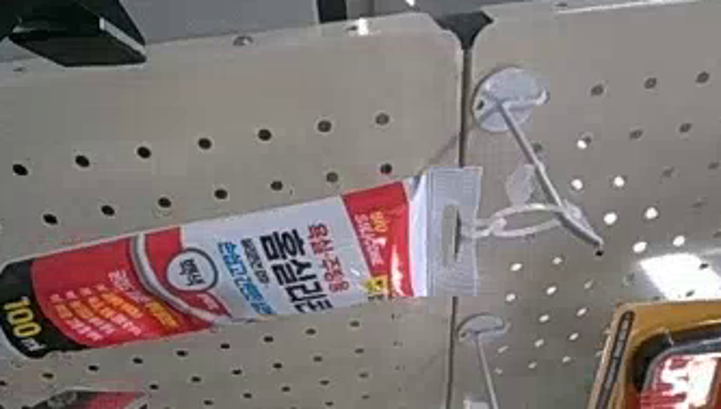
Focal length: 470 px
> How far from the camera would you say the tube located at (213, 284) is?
Looks like 14.8cm.
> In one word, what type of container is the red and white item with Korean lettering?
Tube
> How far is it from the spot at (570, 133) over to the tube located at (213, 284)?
Estimated: 20.2cm.
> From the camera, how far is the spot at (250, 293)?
The camera is 15.1cm from the spot at (250, 293).
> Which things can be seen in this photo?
A red and white tube, white hooks, perforated panels and a partly visible yellow package are in view.
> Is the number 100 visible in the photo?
Yes, it is.
